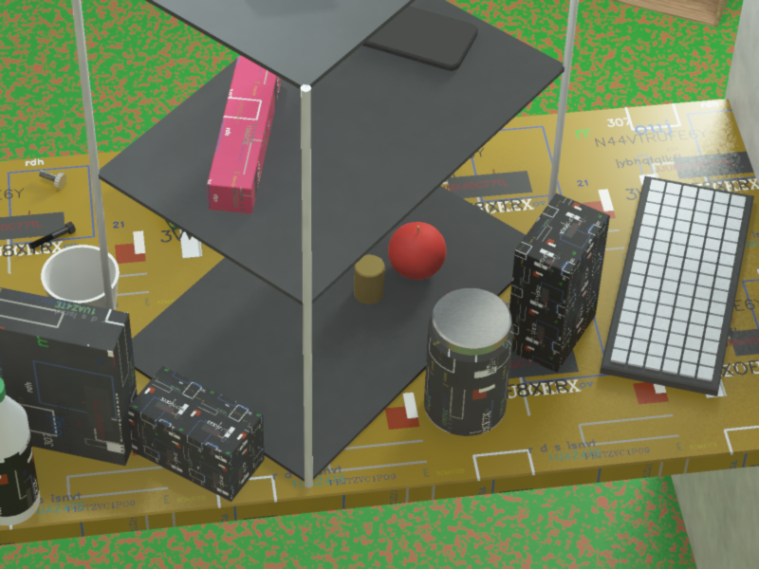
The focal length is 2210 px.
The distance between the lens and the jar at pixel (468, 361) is 2.26 m.
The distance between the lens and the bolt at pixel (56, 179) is 2.58 m.
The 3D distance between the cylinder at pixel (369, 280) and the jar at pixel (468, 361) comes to 0.22 m.
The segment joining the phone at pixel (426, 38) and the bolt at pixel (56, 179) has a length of 0.51 m.
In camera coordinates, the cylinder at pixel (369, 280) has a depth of 2.44 m.
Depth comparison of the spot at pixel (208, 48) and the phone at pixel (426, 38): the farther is the spot at pixel (208, 48).
